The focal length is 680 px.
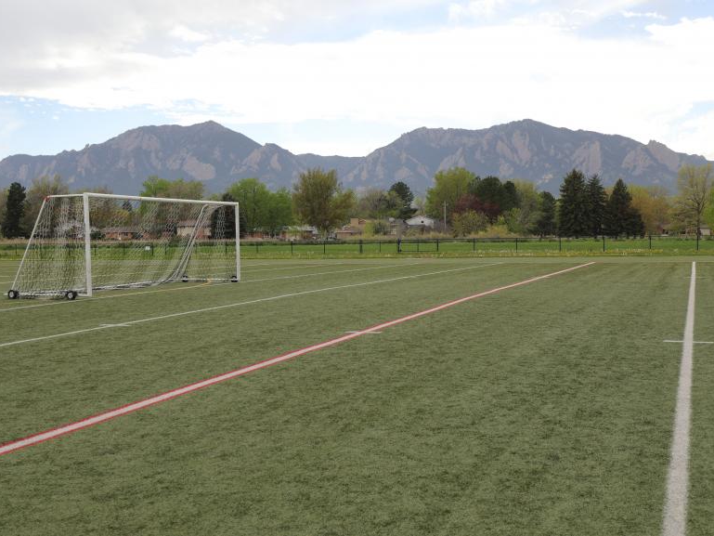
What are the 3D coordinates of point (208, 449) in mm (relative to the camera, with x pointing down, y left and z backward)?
(1226, 1007, -4560)

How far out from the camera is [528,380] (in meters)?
6.70

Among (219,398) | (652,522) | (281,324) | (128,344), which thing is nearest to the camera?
(652,522)

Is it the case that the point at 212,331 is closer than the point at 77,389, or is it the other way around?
the point at 77,389

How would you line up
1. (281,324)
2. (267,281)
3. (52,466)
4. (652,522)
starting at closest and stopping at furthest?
(652,522) < (52,466) < (281,324) < (267,281)

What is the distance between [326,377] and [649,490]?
355 centimetres

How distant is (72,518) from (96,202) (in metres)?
16.8

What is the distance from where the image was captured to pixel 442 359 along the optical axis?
782cm

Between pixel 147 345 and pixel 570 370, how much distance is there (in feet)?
17.4

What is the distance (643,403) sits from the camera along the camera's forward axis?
19.2 feet

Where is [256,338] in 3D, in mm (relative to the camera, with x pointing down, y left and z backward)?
(983, 1398, -9403)

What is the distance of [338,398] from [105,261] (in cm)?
1795

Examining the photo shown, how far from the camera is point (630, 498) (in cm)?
376

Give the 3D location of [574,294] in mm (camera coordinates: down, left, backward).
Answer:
(606, -4873, -15472)

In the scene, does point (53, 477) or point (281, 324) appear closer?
point (53, 477)

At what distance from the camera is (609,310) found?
12472mm

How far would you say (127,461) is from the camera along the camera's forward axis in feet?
14.2

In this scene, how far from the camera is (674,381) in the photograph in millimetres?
6735

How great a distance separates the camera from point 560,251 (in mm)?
45405

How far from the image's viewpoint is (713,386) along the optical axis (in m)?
6.50

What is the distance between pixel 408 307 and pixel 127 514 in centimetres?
1001

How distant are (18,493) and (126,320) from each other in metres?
8.14

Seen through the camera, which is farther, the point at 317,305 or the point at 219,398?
the point at 317,305
